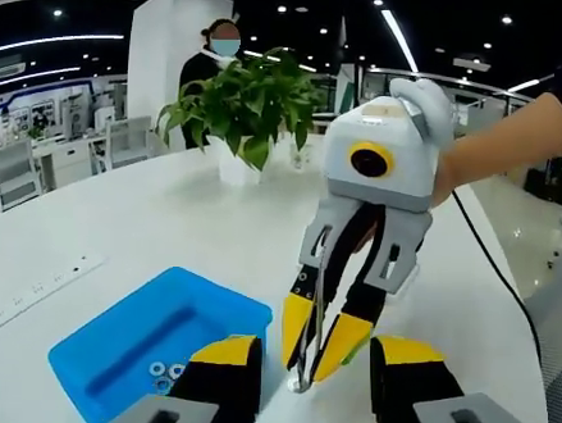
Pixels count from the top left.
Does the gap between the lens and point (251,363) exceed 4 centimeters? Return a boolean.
true
